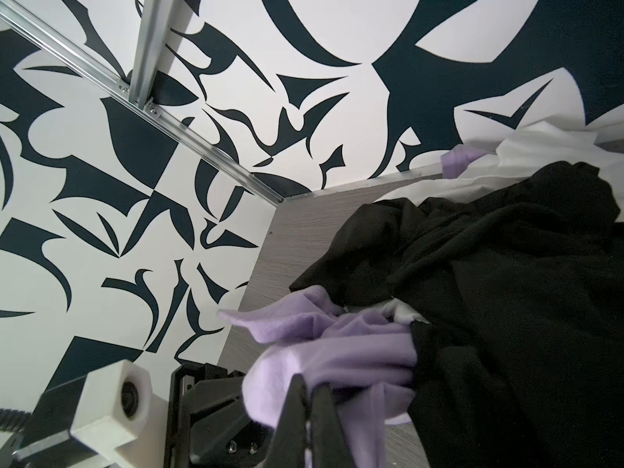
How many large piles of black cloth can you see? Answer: I can see one large pile of black cloth.
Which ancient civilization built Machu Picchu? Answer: The Inca
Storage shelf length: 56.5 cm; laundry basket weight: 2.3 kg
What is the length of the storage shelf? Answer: 56.5 cm
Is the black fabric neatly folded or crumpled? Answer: Crumpled
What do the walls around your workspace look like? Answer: They're covered in a bold pattern of dark and white abstract shapes.
Between the spot @ (538, 149) and pixel (548, 90), what's the distance (mm)? Leave out the unit. Answer: 57
